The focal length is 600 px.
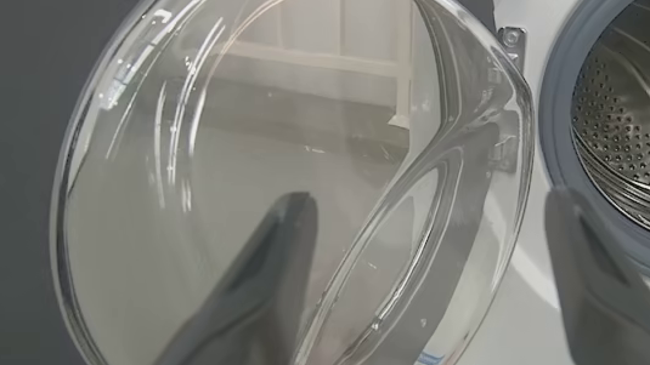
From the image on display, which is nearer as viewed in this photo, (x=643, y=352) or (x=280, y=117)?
(x=643, y=352)

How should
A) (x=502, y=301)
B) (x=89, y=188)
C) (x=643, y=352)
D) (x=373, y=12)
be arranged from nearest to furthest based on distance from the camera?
(x=643, y=352) < (x=89, y=188) < (x=373, y=12) < (x=502, y=301)

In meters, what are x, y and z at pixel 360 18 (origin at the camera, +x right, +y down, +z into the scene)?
(0.021, -0.095, 0.342)

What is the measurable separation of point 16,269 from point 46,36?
9.4 cm

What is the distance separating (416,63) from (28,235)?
9.34 inches

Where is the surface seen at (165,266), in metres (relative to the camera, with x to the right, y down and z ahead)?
(-0.071, 0.038, 0.290)

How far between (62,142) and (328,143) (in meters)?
0.136

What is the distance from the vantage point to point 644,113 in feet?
2.710

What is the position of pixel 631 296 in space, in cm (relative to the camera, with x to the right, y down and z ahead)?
(4.0, 1.5, 7.3)

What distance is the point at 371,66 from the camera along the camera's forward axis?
0.355 metres

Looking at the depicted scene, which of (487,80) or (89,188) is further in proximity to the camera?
(487,80)

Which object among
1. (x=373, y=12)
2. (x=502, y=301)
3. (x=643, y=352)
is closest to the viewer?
(x=643, y=352)

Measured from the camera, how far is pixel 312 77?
32.5 centimetres

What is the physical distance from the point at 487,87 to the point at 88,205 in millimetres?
255

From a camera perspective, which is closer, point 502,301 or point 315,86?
point 315,86

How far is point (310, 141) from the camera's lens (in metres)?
0.334

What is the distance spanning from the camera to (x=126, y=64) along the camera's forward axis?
26.8 centimetres

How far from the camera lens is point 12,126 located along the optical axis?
0.247m

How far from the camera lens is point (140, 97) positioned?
0.891 ft

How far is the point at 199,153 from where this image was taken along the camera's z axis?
287 mm

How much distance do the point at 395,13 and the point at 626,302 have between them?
31.3 centimetres

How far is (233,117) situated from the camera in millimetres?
295

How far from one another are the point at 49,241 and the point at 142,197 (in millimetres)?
40
